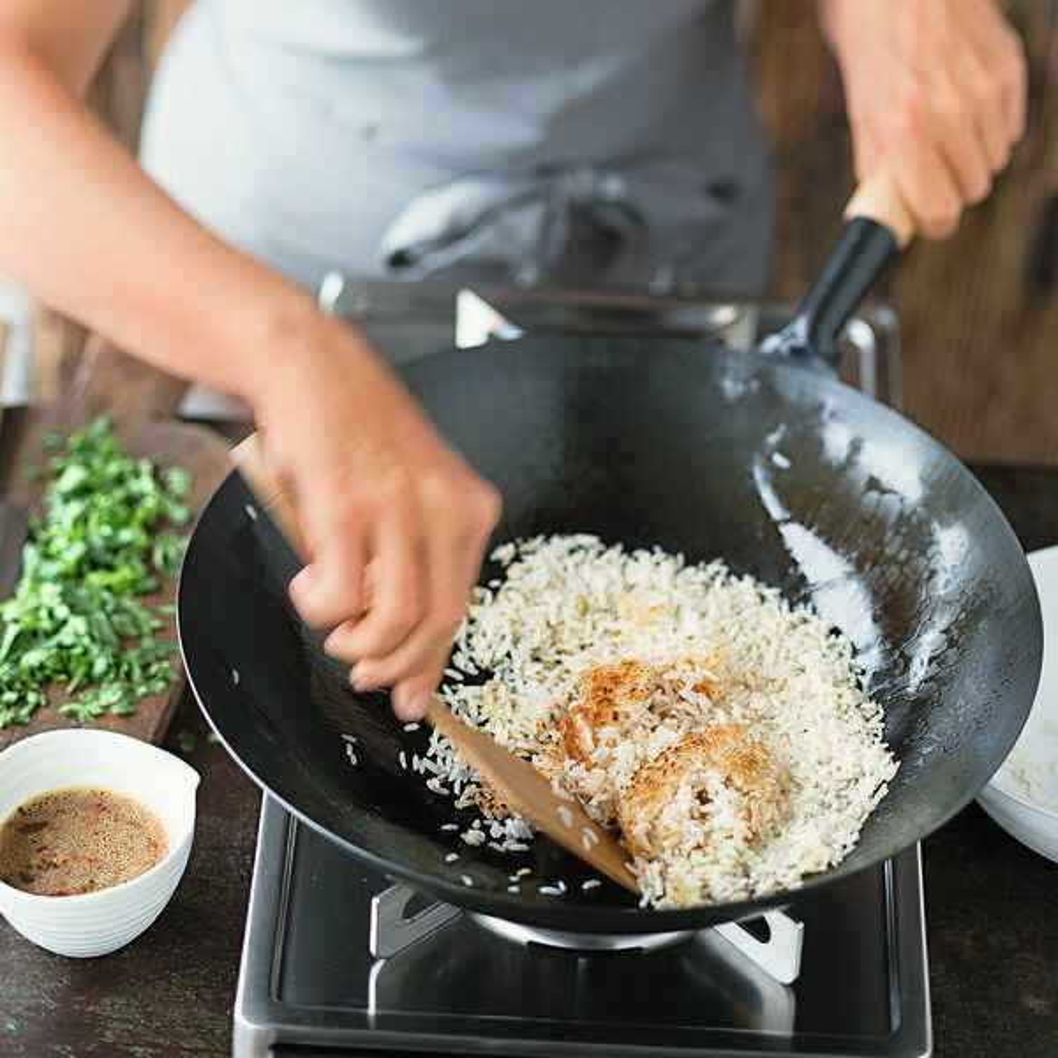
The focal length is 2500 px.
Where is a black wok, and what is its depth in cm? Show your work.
Location: (686, 496)
Edges: (193, 679), (997, 510)
Size in pixels = √((997 − 193)² + (679 − 510)²) = 822 px
Physical size ≈ 35.9 cm
Depth = focal length × physical size / size in pixels = 2500 × 35.9 / 822 = 109.2 cm
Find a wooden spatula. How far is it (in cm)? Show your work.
Location: (461, 734)
Edges: (231, 455), (630, 889)
Size in pixels = √((630 − 231)² + (889 − 455)²) = 590 px
Physical size ≈ 22.7 cm
Depth = focal length × physical size / size in pixels = 2500 × 22.7 / 590 = 96.2 cm
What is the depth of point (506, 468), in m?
1.146
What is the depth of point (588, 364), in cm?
116.0
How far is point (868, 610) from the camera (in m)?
1.085
